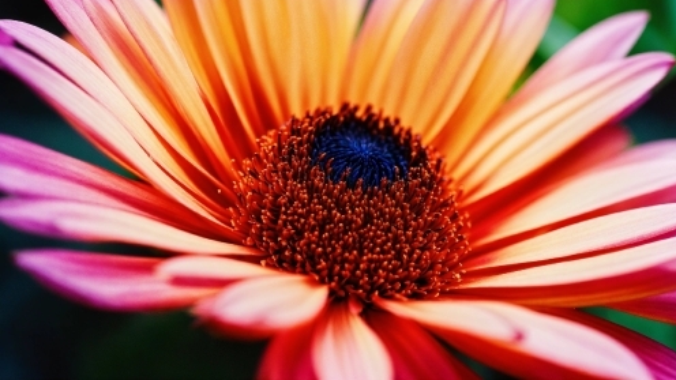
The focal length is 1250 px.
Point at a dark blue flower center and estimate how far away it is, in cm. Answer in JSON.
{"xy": [360, 153], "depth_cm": 14.0}
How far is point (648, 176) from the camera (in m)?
0.133
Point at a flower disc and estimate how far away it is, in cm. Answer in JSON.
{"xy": [352, 204], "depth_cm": 13.4}
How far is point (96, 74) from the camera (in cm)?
11.8
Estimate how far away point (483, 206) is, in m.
0.149
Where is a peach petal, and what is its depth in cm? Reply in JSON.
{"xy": [601, 232], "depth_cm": 12.6}
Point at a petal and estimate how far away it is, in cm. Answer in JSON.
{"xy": [611, 260], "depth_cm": 11.8}
